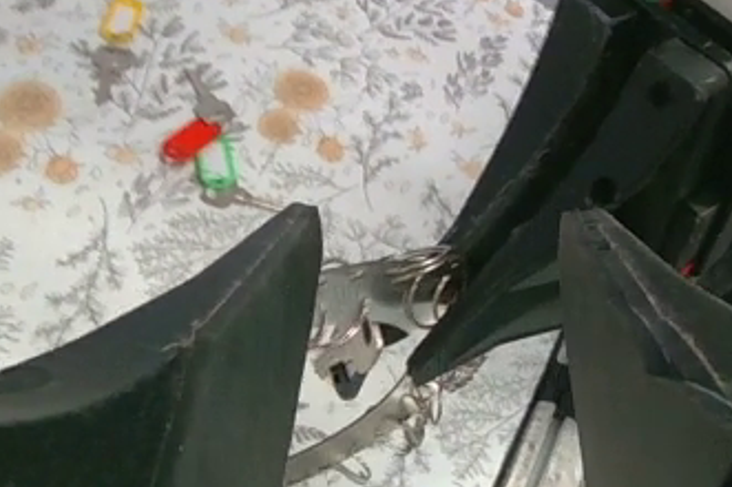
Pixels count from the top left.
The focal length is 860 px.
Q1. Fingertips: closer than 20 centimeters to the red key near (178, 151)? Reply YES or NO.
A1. NO.

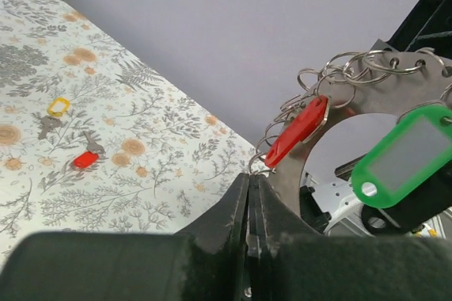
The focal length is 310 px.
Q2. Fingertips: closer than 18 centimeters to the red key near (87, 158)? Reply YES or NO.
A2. NO.

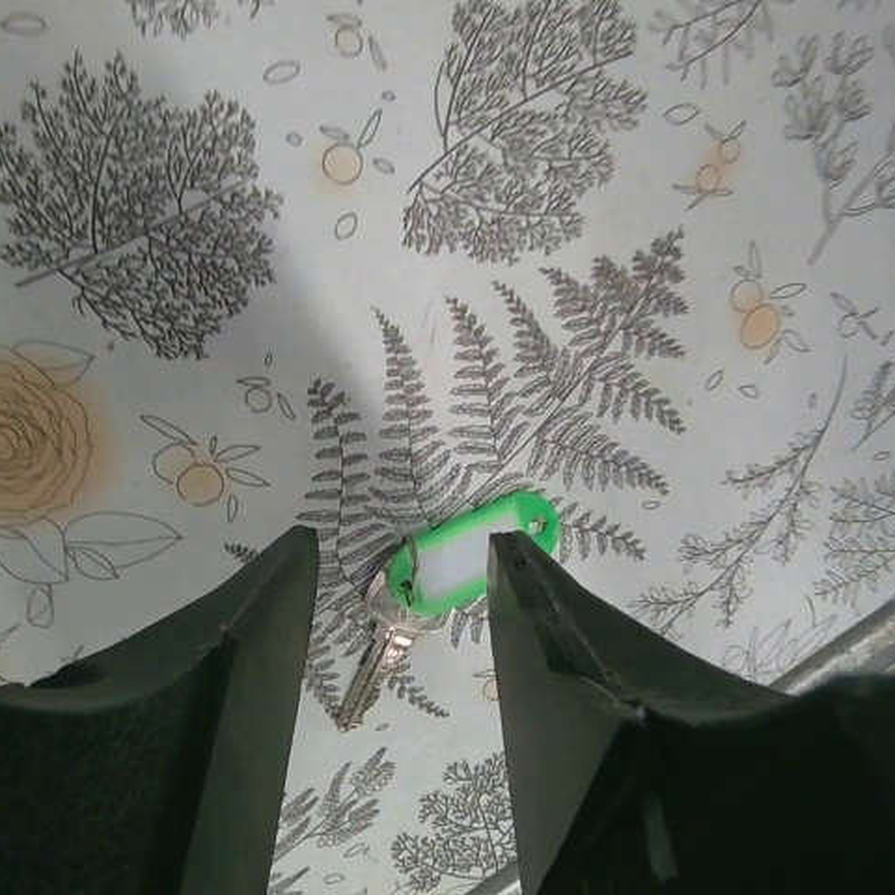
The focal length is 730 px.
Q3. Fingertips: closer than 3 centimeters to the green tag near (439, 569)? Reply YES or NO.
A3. NO.

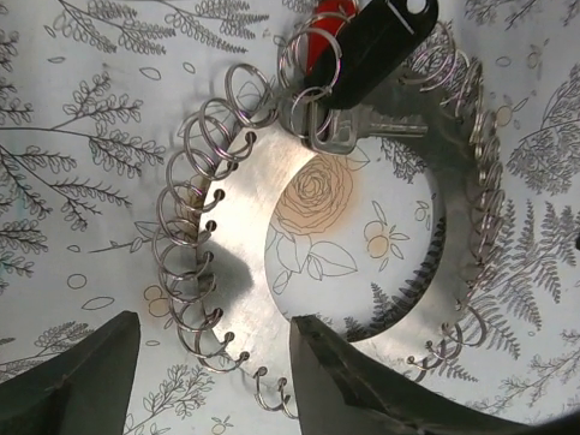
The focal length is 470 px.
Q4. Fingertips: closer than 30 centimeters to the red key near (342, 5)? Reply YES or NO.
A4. YES.

